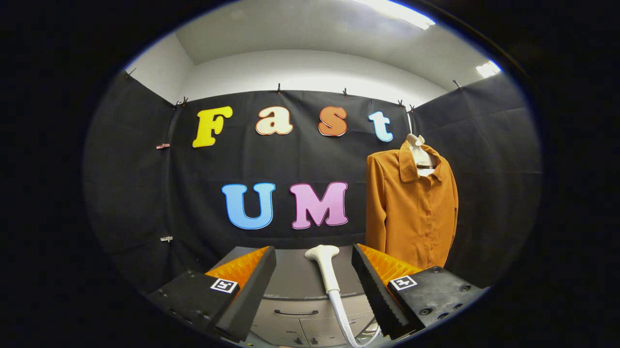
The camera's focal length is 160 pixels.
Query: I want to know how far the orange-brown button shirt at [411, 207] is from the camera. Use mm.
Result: 448 millimeters.
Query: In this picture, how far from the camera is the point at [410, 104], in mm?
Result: 1265 millimeters.
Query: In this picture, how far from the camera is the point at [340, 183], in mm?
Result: 970 millimeters.
